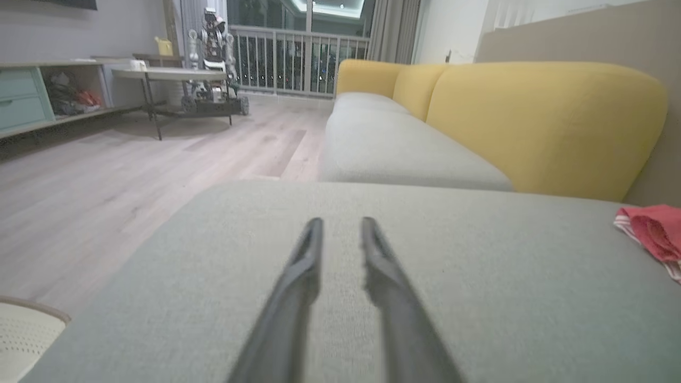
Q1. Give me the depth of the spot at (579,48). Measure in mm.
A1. Approximately 926mm.

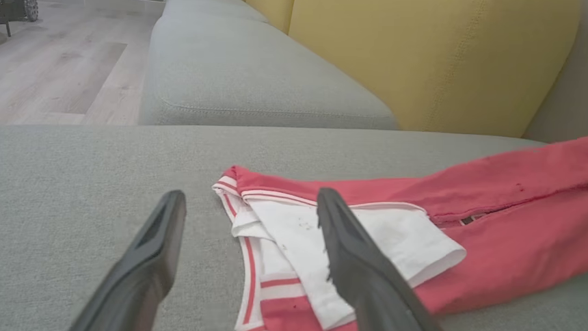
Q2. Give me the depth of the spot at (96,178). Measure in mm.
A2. Approximately 305mm.

